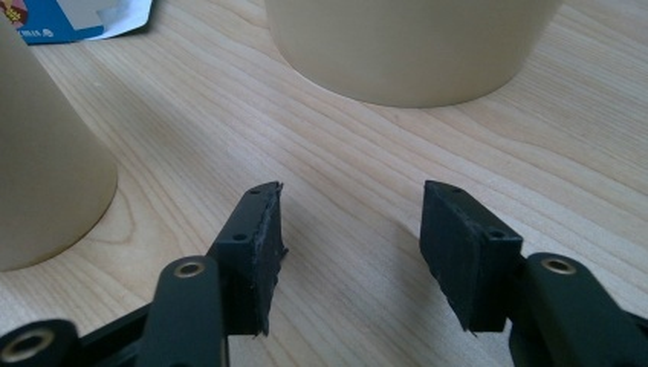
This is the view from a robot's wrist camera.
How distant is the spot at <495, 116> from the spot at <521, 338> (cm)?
10.1 centimeters
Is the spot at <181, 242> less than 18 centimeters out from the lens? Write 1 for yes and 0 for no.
1
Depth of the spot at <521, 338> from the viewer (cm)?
6.5 centimeters
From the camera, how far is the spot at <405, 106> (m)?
0.141 meters
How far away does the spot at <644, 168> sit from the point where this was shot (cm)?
12.5 centimeters
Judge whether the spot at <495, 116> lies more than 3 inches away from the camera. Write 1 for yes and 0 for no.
1
